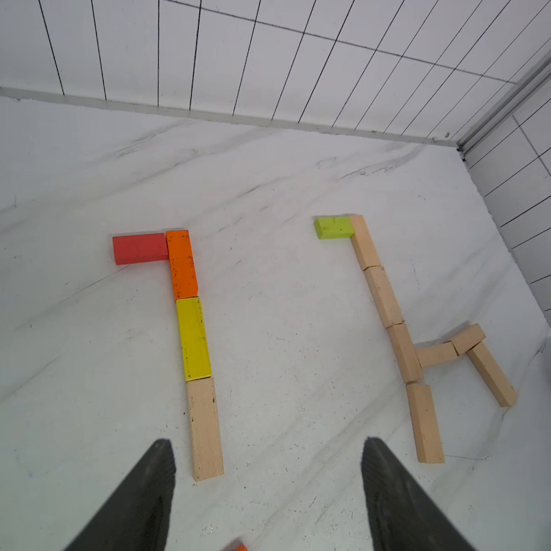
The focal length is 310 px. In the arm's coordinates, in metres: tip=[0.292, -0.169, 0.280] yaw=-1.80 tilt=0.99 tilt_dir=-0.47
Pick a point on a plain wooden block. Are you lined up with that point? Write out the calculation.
Plain wooden block: pixel (207, 462)
Where the gripper would land if lowered straight down: (176, 449)
Error right in the image ≈ 0.030 m
Error up in the image ≈ -0.010 m
Image right, in the arm's axes = (cos(yaw), sin(yaw)) = (cos(-1.80), sin(-1.80)) = (-0.227, -0.974)
Image up, in the arm's axes = (-sin(yaw), cos(yaw)) = (0.974, -0.227)
Move = error right × image right + error up × image up = 0.030 × (-0.227, -0.974) + (-0.010) × (0.974, -0.227) = (-0.017, -0.027) m
New position = tip + move = (0.292, -0.169) + (-0.017, -0.027) = (0.275, -0.196) m
Length of the move = √((-0.017)² + (-0.027)²) = 0.032 m
Lined up (within 0.02 m)? 0.032 ≥ 0.02, so no
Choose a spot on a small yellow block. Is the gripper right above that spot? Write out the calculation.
Small yellow block: pixel (192, 329)
Where the gripper would land if lowered straight down: (176, 449)
Error right in the image ≈ 0.003 m
Error up in the image ≈ 0.113 m
Image right, in the arm's axes = (cos(yaw), sin(yaw)) = (cos(-1.80), sin(-1.80)) = (-0.227, -0.974)
Image up, in the arm's axes = (-sin(yaw), cos(yaw)) = (0.974, -0.227)
Move = error right × image right + error up × image up = 0.003 × (-0.227, -0.974) + 0.113 × (0.974, -0.227) = (0.109, -0.029) m
New position = tip + move = (0.292, -0.169) + (0.109, -0.029) = (0.401, -0.198) m
Length of the move = √(0.109² + (-0.029)²) = 0.113 m
Lined up (within 0.02 m)? 0.113 ≥ 0.02, so no
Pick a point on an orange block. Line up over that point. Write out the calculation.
Orange block: pixel (183, 272)
Where the gripper would land if lowered straight down: (176, 449)
Error right in the image ≈ -0.015 m (measured in the arm's xy plane; from this camera angle, the point appears right of the landing spot)
Error up in the image ≈ 0.177 m
Image right, in the arm's axes = (cos(yaw), sin(yaw)) = (cos(-1.80), sin(-1.80)) = (-0.227, -0.974)
Image up, in the arm's axes = (-sin(yaw), cos(yaw)) = (0.974, -0.227)
Move = error right × image right + error up × image up = -0.015 × (-0.227, -0.974) + 0.177 × (0.974, -0.227) = (0.176, -0.026) m
New position = tip + move = (0.292, -0.169) + (0.176, -0.026) = (0.468, -0.195) m
Length of the move = √(0.176² + (-0.026)²) = 0.178 m
Lined up to begin with (within 0.02 m)? 0.178 ≥ 0.02, so no
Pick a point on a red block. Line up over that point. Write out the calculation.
Red block: pixel (134, 247)
Where the gripper would land if lowered straight down: (176, 449)
Error right in the image ≈ -0.074 m
Error up in the image ≈ 0.200 m
Image right, in the arm's axes = (cos(yaw), sin(yaw)) = (cos(-1.80), sin(-1.80)) = (-0.227, -0.974)
Image up, in the arm's axes = (-sin(yaw), cos(yaw)) = (0.974, -0.227)
Move = error right × image right + error up × image up = -0.074 × (-0.227, -0.974) + 0.200 × (0.974, -0.227) = (0.212, 0.027) m
New position = tip + move = (0.292, -0.169) + (0.212, 0.027) = (0.504, -0.142) m
Length of the move = √(0.212² + 0.027²) = 0.214 m
Lined up to begin with (within 0.02 m)? 0.214 ≥ 0.02, so no
